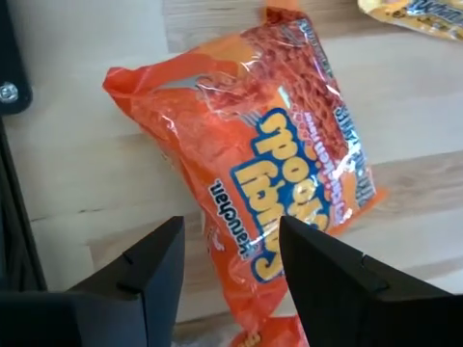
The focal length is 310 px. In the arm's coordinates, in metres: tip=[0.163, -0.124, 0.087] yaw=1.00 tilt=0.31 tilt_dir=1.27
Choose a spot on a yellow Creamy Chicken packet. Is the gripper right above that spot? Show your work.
Yellow Creamy Chicken packet: pixel (456, 19)
Spot straight below the gripper: (177, 170)
Offset right in the picture ~ 0.178 m
Offset up in the picture ~ 0.092 m
Picture right, in the arm's axes = (cos(yaw), sin(yaw)) = (cos(1.00), sin(1.00)) = (0.540, 0.841)
Picture up, in the arm's axes = (-sin(yaw), cos(yaw)) = (-0.841, 0.540)
Move = offset right * picture right + offset up * picture up = 0.178 * (0.540, 0.841) + 0.092 * (-0.841, 0.540) = (0.019, 0.199) m
Target = tip + move = (0.163, -0.124) + (0.019, 0.199) = (0.182, 0.075) m
Distance to move = sqrt(0.019**2 + 0.199**2) = 0.200 m
Lined up (within 0.02 m)? 0.200 >= 0.02, so no
